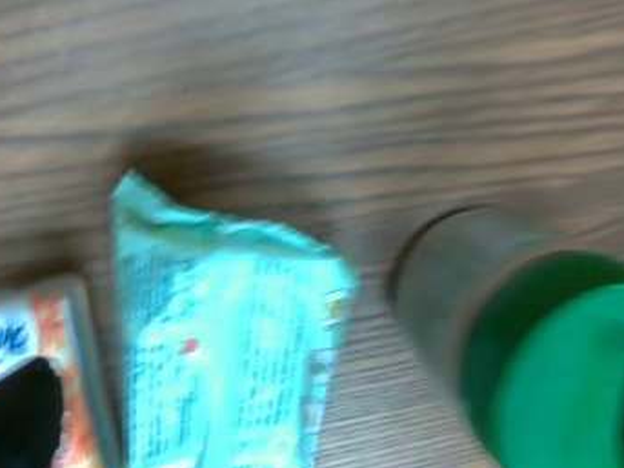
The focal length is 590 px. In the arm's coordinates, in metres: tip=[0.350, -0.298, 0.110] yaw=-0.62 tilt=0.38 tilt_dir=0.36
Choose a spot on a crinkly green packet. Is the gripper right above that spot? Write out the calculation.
Crinkly green packet: pixel (235, 288)
Where the gripper would land: (264, 256)
Offset right in the picture ≈ -0.009 m
Offset up in the picture ≈ -0.010 m
Picture right, in the arm's axes = (cos(yaw), sin(yaw)) = (cos(-0.62), sin(-0.62)) = (0.814, -0.581)
Picture up, in the arm's axes = (-sin(yaw), cos(yaw)) = (0.581, 0.814)
Move = offset right * picture right + offset up * picture up = -0.009 * (0.814, -0.581) + (-0.010) * (0.581, 0.814) = (-0.013, -0.003) m
New position = tip + move = (0.350, -0.298) + (-0.013, -0.003) = (0.337, -0.301) m
Length of the move = sqrt((-0.013)^2 + (-0.003)^2) = 0.013 m
Lined up (within 0.02 m)? 0.013 < 0.02, so yes
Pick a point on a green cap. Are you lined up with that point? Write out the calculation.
Green cap: pixel (566, 328)
Where the gripper would land: (264, 256)
Offset right in the picture ≈ 0.064 m
Offset up in the picture ≈ -0.006 m
Picture right, in the arm's axes = (cos(yaw), sin(yaw)) = (cos(-0.62), sin(-0.62)) = (0.814, -0.581)
Picture up, in the arm's axes = (-sin(yaw), cos(yaw)) = (0.581, 0.814)
Move = offset right * picture right + offset up * picture up = 0.064 * (0.814, -0.581) + (-0.006) * (0.581, 0.814) = (0.049, -0.042) m
New position = tip + move = (0.350, -0.298) + (0.049, -0.042) = (0.399, -0.340) m
Length of the move = sqrt(0.049^2 + (-0.042)^2) = 0.065 m
Lined up (within 0.02 m)? 0.065 >= 0.02, so no
